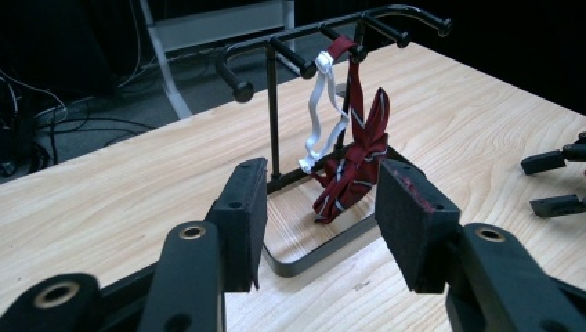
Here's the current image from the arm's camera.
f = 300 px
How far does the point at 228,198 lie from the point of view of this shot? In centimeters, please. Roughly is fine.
8
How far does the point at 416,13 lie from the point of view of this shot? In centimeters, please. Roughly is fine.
26
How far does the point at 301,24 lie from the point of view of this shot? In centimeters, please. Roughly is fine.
229
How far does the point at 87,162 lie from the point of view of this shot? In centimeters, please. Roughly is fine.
40
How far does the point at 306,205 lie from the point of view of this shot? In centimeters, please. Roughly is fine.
34
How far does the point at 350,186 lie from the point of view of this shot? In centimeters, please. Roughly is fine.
29
